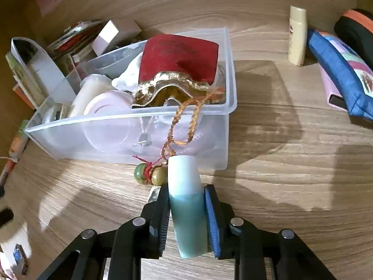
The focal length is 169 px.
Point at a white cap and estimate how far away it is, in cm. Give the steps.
Position in the image: (184, 175)
Opposite edges: (182, 155), (185, 194)
Size in pixels = √((185 - 182)² + (194 - 155)²) = 39 px
Physical size ≈ 2.7 cm
Depth = focal length × physical size / size in pixels = 169 × 2.7 / 39 = 11.7 cm
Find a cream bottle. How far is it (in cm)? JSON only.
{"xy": [298, 35], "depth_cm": 16.6}
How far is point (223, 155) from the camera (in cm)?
12.2
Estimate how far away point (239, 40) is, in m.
0.248
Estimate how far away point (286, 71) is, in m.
0.206
